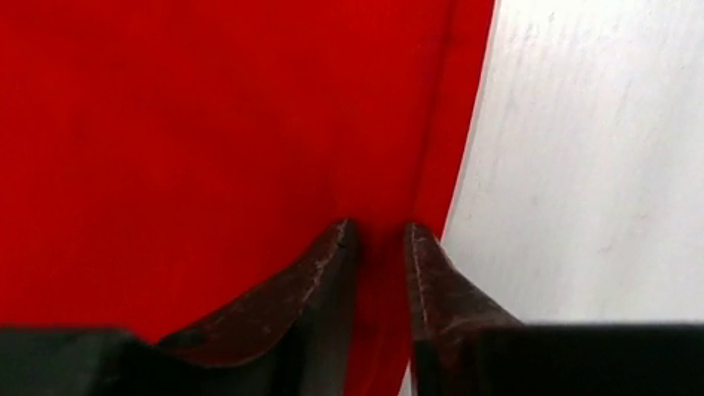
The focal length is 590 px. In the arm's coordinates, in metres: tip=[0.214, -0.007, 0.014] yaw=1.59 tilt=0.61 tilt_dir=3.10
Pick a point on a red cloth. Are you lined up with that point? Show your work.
Red cloth: pixel (212, 17)
Spot straight below the gripper: (377, 229)
Offset right in the picture ≈ -0.038 m
Offset up in the picture ≈ 0.055 m
Picture right, in the arm's axes = (cos(yaw), sin(yaw)) = (cos(1.59), sin(1.59)) = (-0.019, 1.000)
Picture up, in the arm's axes = (-sin(yaw), cos(yaw)) = (-1.000, -0.019)
Move = offset right × picture right + offset up × picture up = -0.038 × (-0.019, 1.000) + 0.055 × (-1.000, -0.019) = (-0.054, -0.039) m
Target = tip + move = (0.214, -0.007) + (-0.054, -0.039) = (0.160, -0.046) m
Distance to move = √((-0.054)² + (-0.039)²) = 0.067 m
Lined up (within 0.02 m)? 0.067 ≥ 0.02, so no
